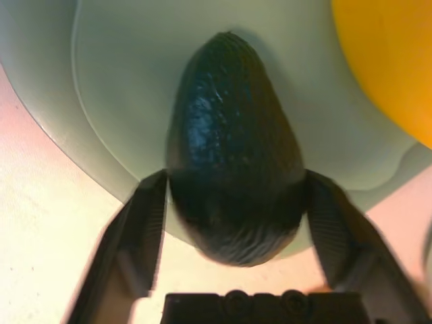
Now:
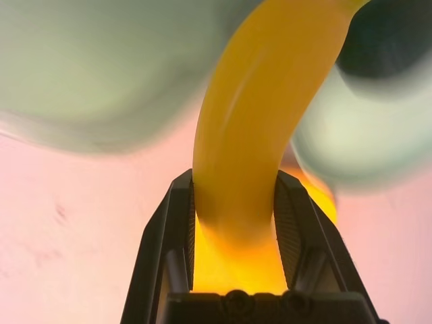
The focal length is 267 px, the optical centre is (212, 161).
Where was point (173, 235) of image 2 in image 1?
on the gripper
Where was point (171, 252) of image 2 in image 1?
on the gripper
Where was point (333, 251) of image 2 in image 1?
on the gripper
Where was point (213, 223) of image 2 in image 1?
moved
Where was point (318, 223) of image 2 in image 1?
on the gripper
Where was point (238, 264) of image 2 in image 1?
out of view
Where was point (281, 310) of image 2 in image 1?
on the gripper
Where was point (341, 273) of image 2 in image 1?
on the gripper
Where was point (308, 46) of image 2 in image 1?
out of view
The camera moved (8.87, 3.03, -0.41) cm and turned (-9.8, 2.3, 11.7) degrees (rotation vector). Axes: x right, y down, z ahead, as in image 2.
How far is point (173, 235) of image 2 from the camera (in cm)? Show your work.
In image 1: it moves with the camera, so can't triangulate
Depth: about 8.3 cm
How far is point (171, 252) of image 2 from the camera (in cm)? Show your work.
In image 1: it moves with the camera, so can't triangulate
Depth: about 7.7 cm
